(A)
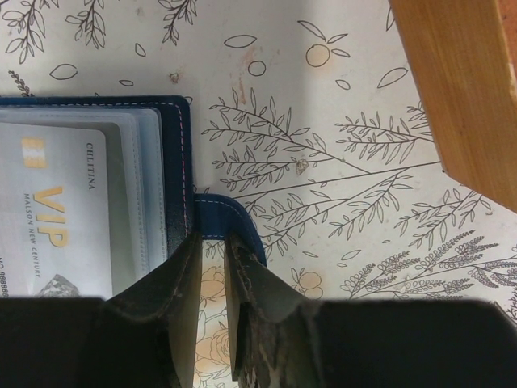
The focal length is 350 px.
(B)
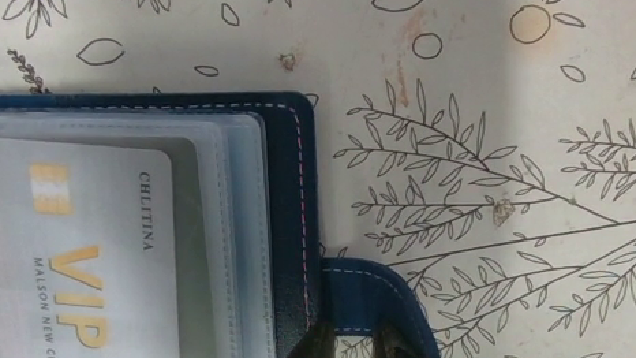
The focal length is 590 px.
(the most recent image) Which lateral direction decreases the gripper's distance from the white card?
left

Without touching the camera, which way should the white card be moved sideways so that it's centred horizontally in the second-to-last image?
right

